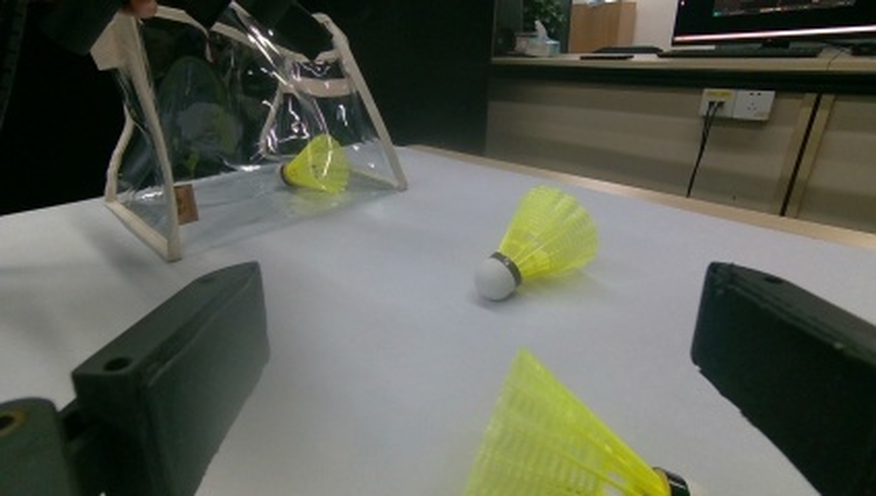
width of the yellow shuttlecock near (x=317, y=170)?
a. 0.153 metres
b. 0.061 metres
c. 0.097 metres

b. 0.061 metres

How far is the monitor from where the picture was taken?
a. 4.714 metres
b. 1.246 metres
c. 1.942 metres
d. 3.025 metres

b. 1.246 metres

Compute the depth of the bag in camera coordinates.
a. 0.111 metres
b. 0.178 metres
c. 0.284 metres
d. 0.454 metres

d. 0.454 metres

